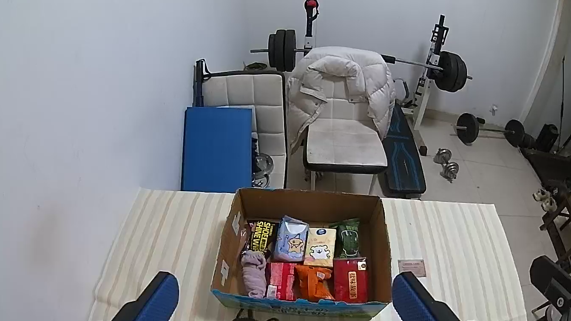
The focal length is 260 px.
how wide the bear near (320, 247) is? -> 0.061 meters
Estimate the camera's range to the pink pack near (281, 281). -> 0.510 meters
How far does the blue tissue pack near (291, 246) lie from the point of view of this shot? -> 0.567 meters
Which is closest to the camera between the rolled mauve sock near (253, 276) and the black-and-yellow packet near (262, 236)? -> the rolled mauve sock
I'm trying to figure out if the orange pack near (314, 282) or the weight bench near (403, 159) is closer to the camera. Which? -> the orange pack
